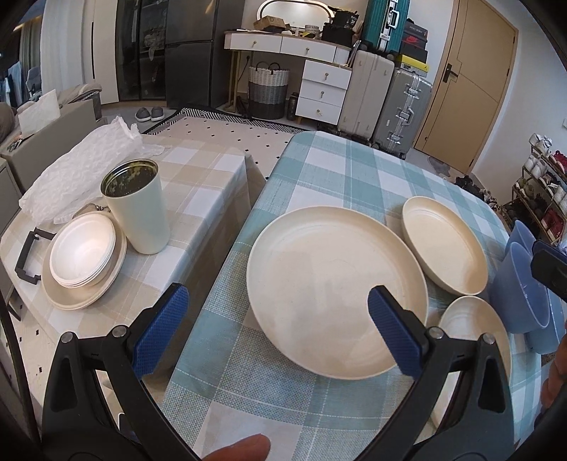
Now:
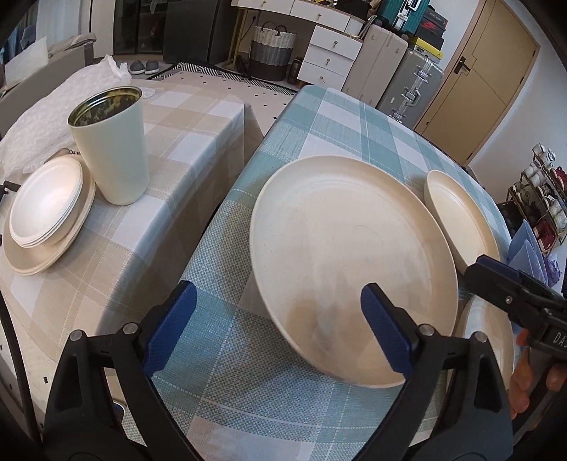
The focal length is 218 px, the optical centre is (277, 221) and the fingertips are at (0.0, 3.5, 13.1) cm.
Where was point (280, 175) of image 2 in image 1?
[270, 228]
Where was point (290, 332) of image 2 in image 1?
[278, 342]
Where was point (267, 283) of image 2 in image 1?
[260, 308]
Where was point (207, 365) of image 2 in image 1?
[222, 363]
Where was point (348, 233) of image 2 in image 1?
[326, 266]
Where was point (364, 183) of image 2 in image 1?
[341, 224]
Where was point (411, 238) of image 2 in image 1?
[386, 264]
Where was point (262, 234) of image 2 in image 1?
[256, 274]
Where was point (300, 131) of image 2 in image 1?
[289, 184]
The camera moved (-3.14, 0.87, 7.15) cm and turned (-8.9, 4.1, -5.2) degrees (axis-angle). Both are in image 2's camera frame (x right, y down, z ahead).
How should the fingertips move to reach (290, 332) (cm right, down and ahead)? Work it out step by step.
Match in image 1: (278, 342)
Lens distortion: too large to triangulate
Depth: about 13.9 cm
Right of the camera: about 0.9 cm
Down from the camera: about 7.8 cm
Offset = (right, down, depth) - fingertips = (0.9, 7.8, 13.9) - (0.0, 3.5, 13.1) = (0.9, 4.3, 0.8) cm
Is that point where the fingertips would close? no
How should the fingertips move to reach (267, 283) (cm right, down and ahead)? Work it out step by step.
Match in image 1: (260, 308)
Lens distortion: small
With the camera's turn undone = (260, 308) rotated by (8.9, -4.1, 5.2) degrees = (239, 269)
Shift in x = 239 - 267 = -28 px
Pixels from centre = 239 - 277 = -38 px
Depth = (focal length * move right - pixels from centre * move ahead) / shift = (218 * (-3.14) - (-38) * 7.15) / (-28) = (-684.52 - (-271.7)) / (-28) = -412.82 / (-28) = 14.7 cm
Right of the camera = (x - centre x) * depth / focal length = (267 - 277) * 14.7 / 218 = -0.7 cm
Down from the camera = (y - centre y) * depth / focal length = (283 - 221) * 14.7 / 218 = 4.2 cm
Offset = (right, down, depth) - fingertips = (-0.7, 4.2, 14.7) - (0.0, 3.5, 13.1) = (-0.7, 0.7, 1.6) cm
Is that point where the fingertips would close? maybe
